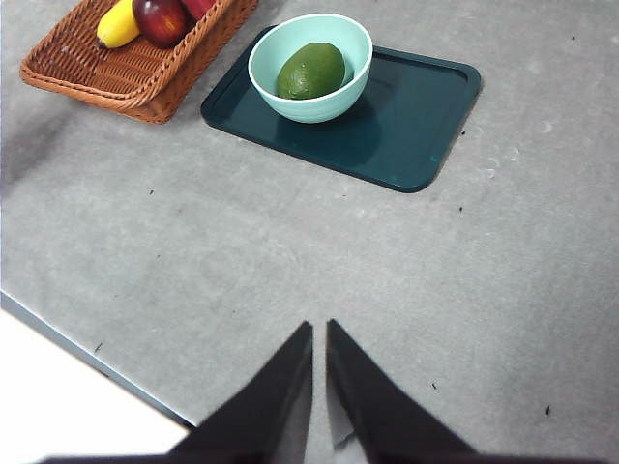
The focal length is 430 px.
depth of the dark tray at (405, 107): 43.9 cm
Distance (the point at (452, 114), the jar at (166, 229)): Jar not visible
